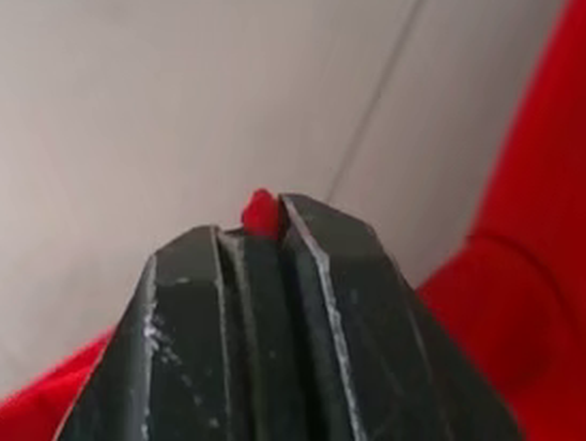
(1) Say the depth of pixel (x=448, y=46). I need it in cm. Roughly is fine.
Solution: 19
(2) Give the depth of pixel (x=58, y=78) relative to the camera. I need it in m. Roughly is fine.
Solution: 0.22
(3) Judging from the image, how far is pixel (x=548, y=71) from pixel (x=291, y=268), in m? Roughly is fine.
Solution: 0.11
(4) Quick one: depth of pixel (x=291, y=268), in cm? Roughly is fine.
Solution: 8
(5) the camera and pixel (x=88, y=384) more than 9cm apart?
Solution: No.
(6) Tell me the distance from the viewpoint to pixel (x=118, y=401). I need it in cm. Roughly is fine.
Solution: 6
